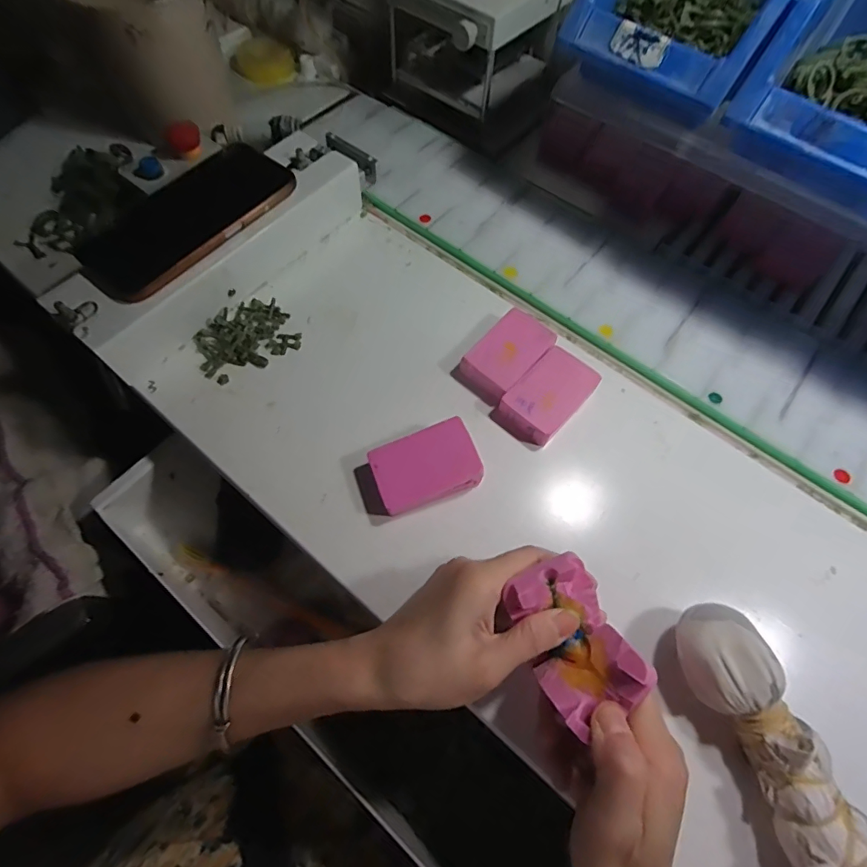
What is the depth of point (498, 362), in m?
0.356
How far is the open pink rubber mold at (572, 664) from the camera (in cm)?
24.0
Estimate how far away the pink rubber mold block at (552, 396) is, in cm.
35.3
